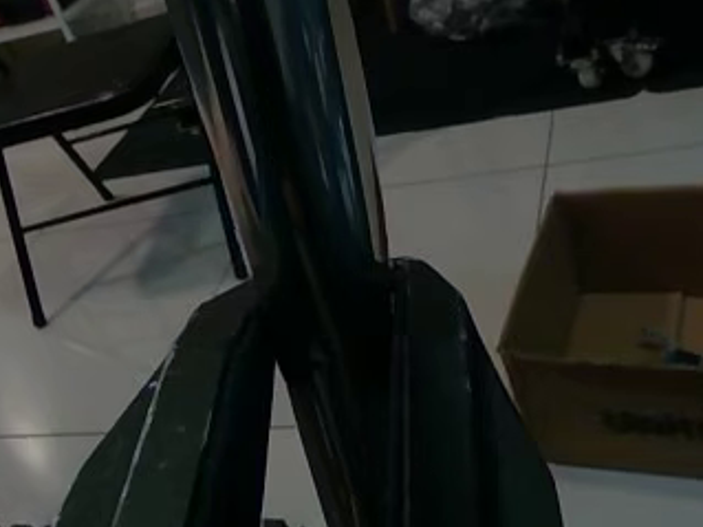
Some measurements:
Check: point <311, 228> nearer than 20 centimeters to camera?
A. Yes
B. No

A. Yes

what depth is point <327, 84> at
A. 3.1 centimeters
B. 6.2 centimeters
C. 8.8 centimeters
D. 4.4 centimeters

C. 8.8 centimeters

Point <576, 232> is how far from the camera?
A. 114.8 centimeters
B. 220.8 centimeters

A. 114.8 centimeters

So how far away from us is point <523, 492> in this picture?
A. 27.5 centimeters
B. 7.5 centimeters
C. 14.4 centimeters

B. 7.5 centimeters

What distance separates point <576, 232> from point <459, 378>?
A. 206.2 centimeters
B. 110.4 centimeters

B. 110.4 centimeters

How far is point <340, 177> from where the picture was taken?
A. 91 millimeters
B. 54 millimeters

A. 91 millimeters

